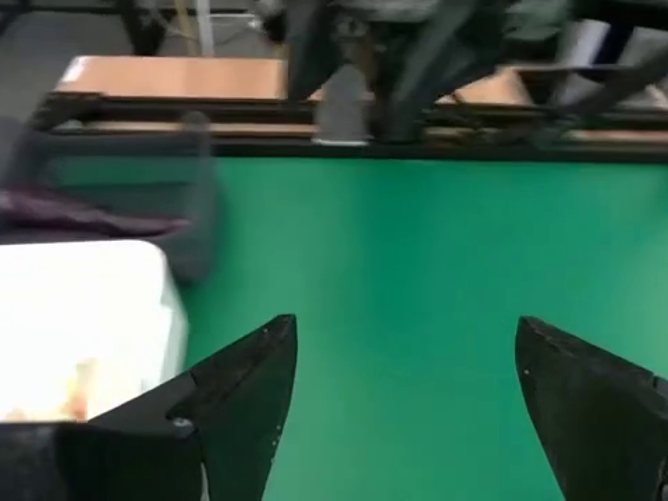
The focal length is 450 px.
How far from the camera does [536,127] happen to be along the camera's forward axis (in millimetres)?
446

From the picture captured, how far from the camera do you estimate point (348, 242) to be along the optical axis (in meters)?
0.409

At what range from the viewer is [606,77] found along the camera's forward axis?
453mm

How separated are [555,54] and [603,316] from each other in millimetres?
227

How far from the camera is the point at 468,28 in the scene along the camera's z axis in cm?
20.4

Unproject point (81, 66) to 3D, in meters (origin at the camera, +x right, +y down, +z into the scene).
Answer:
(-0.302, -0.222, 0.566)

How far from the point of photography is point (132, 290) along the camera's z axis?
305mm

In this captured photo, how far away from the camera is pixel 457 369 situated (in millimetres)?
340

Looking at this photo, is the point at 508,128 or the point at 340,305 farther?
the point at 508,128

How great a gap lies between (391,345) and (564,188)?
24.5 cm

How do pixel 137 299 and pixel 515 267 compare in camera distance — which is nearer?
pixel 137 299

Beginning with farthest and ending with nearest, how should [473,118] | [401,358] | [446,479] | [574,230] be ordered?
[473,118], [574,230], [401,358], [446,479]

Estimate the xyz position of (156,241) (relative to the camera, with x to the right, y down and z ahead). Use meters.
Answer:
(-0.127, -0.006, 0.337)

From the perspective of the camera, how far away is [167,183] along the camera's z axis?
452 millimetres

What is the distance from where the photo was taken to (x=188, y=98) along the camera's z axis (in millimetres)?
504

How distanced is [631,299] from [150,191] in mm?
448

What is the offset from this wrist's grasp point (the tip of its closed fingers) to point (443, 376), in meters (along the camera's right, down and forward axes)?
(0.065, 0.076, 0.229)

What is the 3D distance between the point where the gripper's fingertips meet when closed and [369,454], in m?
0.236

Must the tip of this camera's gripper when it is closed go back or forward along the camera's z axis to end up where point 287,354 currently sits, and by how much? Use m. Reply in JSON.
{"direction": "back", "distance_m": 0.025}

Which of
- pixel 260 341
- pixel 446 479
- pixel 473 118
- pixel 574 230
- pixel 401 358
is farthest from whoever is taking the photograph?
pixel 473 118

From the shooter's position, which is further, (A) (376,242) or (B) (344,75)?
(B) (344,75)

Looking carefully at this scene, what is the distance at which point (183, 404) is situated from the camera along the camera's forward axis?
0.218 ft

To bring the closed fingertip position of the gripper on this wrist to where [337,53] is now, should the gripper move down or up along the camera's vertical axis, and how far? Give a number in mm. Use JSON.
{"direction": "up", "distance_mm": 128}

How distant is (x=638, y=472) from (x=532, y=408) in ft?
0.110

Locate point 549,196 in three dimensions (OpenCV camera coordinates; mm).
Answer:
(213, -53, 429)

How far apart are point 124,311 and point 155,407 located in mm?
262

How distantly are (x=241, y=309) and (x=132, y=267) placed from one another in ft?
0.316
